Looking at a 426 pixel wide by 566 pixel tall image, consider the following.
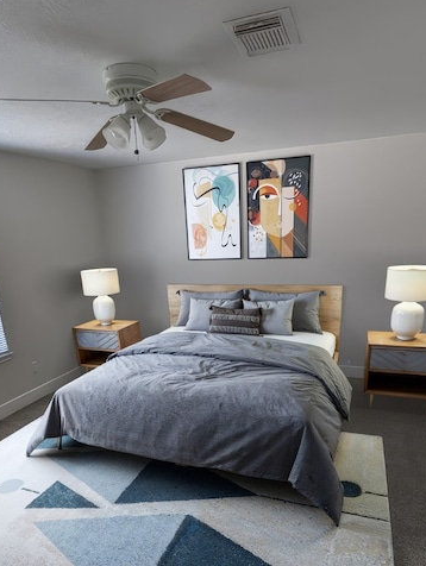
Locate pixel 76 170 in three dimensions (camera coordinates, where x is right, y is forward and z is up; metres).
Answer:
(-1.51, 4.60, 1.16)

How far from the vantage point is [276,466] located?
207 centimetres

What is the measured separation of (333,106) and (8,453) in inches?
135

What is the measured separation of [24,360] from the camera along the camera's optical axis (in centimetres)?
376

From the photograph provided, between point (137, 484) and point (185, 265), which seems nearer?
point (137, 484)

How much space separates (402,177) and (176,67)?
2529mm

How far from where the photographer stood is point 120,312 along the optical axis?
4945 millimetres

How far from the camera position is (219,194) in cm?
434

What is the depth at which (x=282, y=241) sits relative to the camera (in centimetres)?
417

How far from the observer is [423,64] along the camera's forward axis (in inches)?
89.8

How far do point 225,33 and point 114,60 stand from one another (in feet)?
1.80

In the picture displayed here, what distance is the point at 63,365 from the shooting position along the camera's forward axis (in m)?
4.25

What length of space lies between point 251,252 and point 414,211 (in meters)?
1.58

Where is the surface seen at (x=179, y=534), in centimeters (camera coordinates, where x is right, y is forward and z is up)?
(-18, 186, -137)

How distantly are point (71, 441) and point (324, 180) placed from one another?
3.31 m

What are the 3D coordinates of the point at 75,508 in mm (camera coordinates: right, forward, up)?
(-832, 2094, -1369)

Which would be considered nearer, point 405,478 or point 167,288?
point 405,478

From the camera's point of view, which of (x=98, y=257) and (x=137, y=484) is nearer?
(x=137, y=484)

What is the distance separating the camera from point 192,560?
5.51 feet

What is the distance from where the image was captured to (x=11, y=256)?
3.73 metres

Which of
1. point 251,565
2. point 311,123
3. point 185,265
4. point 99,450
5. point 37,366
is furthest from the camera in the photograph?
point 185,265

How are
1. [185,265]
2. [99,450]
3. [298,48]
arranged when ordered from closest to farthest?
[298,48] → [99,450] → [185,265]

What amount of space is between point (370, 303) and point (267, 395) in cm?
217
